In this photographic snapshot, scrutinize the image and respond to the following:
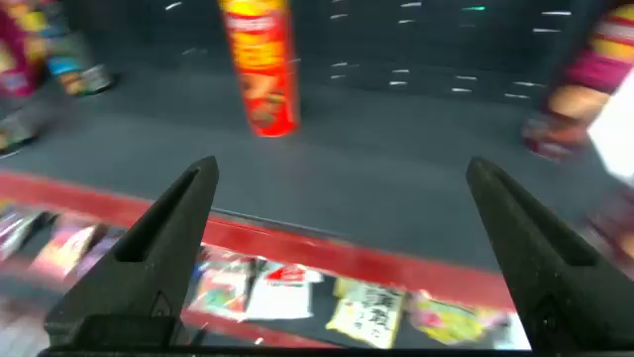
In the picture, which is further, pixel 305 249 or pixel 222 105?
pixel 222 105

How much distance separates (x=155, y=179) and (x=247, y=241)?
0.494ft

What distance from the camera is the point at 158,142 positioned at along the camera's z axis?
45.4 cm

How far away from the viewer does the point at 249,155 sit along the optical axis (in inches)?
16.89

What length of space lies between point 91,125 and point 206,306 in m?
0.426

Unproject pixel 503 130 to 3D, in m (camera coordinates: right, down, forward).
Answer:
(0.253, -0.065, 0.448)

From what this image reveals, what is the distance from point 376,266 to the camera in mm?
327

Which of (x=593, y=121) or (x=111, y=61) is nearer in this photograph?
(x=593, y=121)

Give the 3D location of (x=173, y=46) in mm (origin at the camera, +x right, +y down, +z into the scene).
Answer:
(-250, -229, 566)

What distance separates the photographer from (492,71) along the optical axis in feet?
1.522

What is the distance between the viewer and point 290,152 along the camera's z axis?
43.1cm

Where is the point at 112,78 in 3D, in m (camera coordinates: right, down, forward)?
(-0.364, -0.176, 0.577)

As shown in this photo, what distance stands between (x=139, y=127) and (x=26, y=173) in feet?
0.471

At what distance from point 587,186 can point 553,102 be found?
10.7 centimetres

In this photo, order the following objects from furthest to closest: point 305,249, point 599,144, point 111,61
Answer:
point 111,61 → point 599,144 → point 305,249

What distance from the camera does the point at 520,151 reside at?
0.421 meters

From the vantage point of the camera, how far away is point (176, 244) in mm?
89

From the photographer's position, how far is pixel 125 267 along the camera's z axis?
2.97 inches

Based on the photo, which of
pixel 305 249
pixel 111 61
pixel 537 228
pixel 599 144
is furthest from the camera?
pixel 111 61

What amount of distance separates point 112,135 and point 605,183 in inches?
25.09

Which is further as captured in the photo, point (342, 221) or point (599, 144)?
point (599, 144)

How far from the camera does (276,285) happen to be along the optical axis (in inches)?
27.97

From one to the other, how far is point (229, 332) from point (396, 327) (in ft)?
1.166
